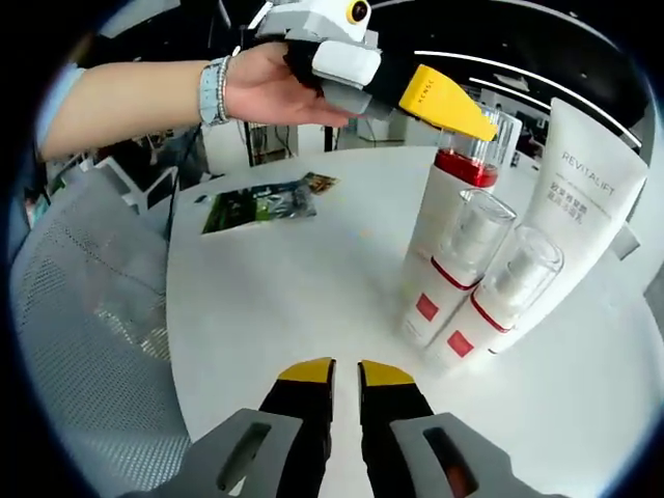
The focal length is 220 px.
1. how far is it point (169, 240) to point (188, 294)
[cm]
12.8 cm
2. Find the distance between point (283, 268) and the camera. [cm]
21.0 cm
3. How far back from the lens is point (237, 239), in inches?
9.3 in
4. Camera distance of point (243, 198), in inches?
11.9 in
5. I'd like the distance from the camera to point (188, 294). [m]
0.175 m
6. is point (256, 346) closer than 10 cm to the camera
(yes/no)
no
